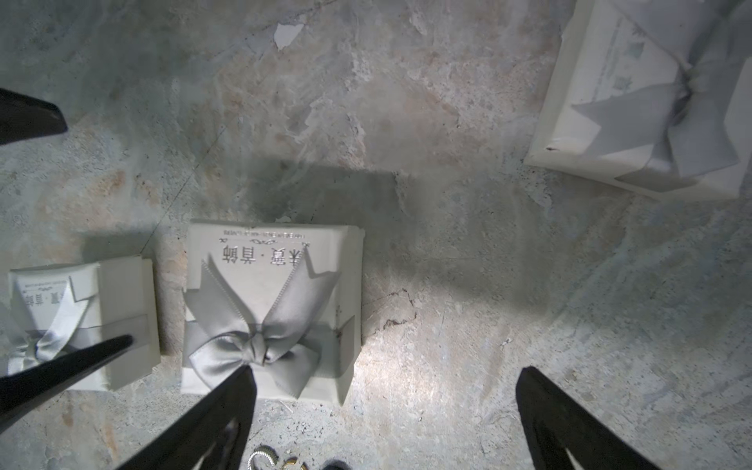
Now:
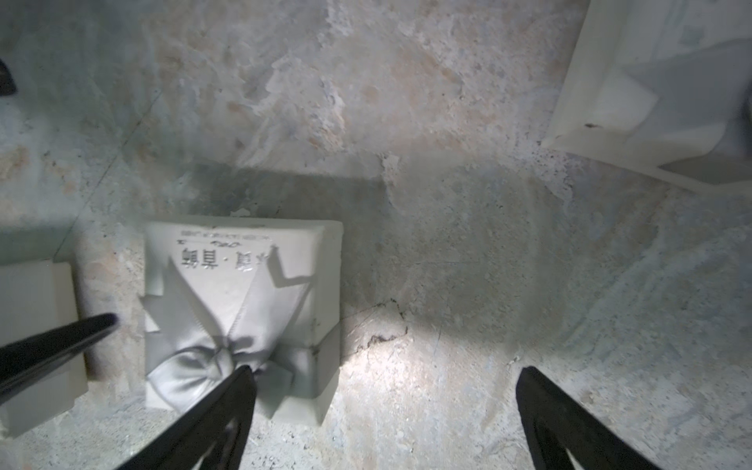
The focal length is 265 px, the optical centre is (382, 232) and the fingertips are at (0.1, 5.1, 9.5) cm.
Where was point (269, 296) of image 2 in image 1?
[300, 288]
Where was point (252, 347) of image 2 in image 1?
[284, 332]
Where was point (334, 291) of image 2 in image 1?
[355, 284]
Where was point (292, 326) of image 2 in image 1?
[320, 313]
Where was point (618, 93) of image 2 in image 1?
[570, 123]
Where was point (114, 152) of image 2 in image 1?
[188, 173]
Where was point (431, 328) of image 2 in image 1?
[435, 314]
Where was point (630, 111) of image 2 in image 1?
[580, 137]
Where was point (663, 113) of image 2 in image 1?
[605, 139]
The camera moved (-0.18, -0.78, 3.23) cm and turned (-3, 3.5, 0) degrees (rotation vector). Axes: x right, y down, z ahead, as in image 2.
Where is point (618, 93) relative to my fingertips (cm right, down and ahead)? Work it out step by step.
Same point in image 1: (570, 123)
Lens distortion: small
Without the rotation = (570, 123) rotated by (3, -3.5, 0) degrees = (551, 111)
Shift in x = 551 − 618 = -67 px
Pixels from centre = 551 − 382 = 169 px
Depth = (focal length × move right − pixels from centre × move ahead) ÷ shift = (265 × (-0.18) − 169 × 3.23) ÷ (-67) = (-47.7 − 545.87) ÷ (-67) = -593.57 ÷ (-67) = 8.9 cm
Right of the camera ≈ 7.9 cm
Down from the camera ≈ -4.4 cm
From the fingertips = (right, down, depth) − fingertips = (7.9, -4.4, 8.9) − (0.1, 5.1, 9.5) = (7.8, -9.5, -0.6) cm
Would the fingertips close on that exact spot? no
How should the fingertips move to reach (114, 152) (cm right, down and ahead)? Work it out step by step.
Same point in image 1: (188, 173)
Lens distortion: small
Without the rotation = (188, 173) rotated by (3, -3.5, 0) degrees = (159, 155)
Shift in x = 159 − 114 = 45 px
Pixels from centre = 159 − 382 = -223 px
Depth = (focal length × move right − pixels from centre × move ahead) ÷ shift = (265 × (-0.18) − (-223) × 3.23) ÷ 45 = (-47.7 − (-720.29)) ÷ 45 = 672.59 ÷ 45 = 14.9 cm
Right of the camera ≈ -15.2 cm
Down from the camera ≈ -4.2 cm
From the fingertips = (right, down, depth) − fingertips = (-15.2, -4.2, 14.9) − (0.1, 5.1, 9.5) = (-15.3, -9.3, 5.4) cm
Would the fingertips close on that exact spot? no
